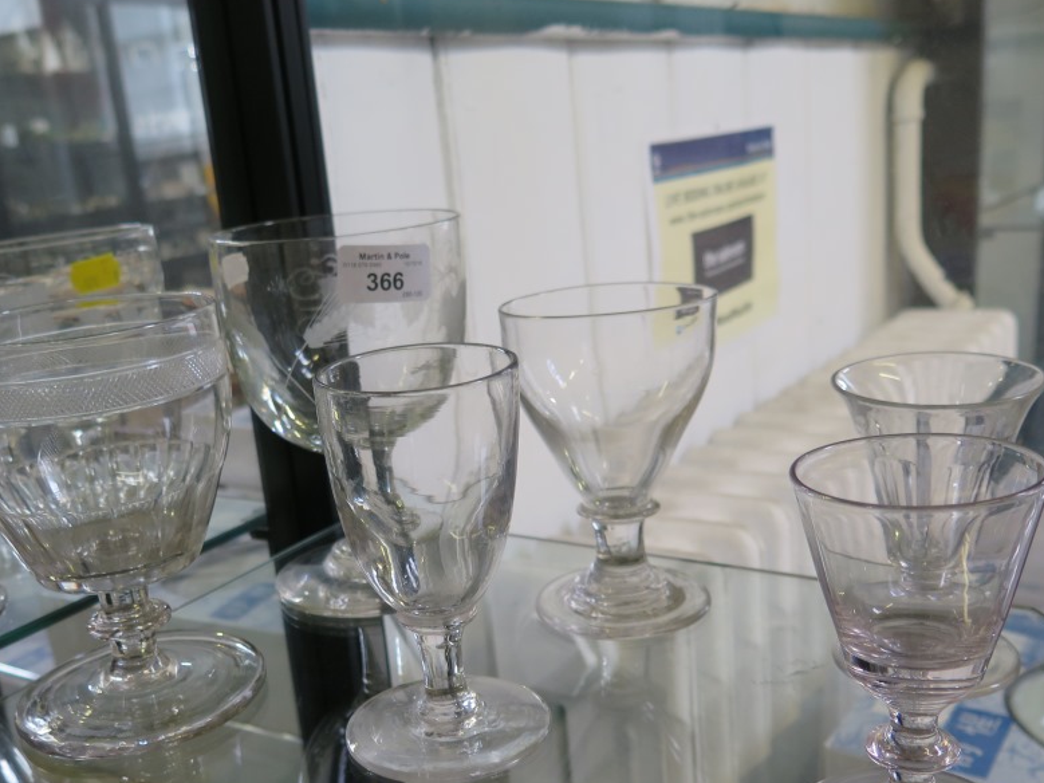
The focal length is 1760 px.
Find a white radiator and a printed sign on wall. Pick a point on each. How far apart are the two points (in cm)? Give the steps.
White radiator: at (771, 437), depth ≈ 254.4 cm
Printed sign on wall: at (720, 220), depth ≈ 252.9 cm
Difference across the image ≈ 32.1 cm
Depth difference = 254.4 - 252.9 = 1.5 cm
Total distance = sqrt(difference across the image^2 + depth difference^2) = sqrt(32.1^2 + 1.5^2) = 32.1 cm
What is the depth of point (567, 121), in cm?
221.2
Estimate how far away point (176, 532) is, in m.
1.503
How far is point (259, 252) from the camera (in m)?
1.630
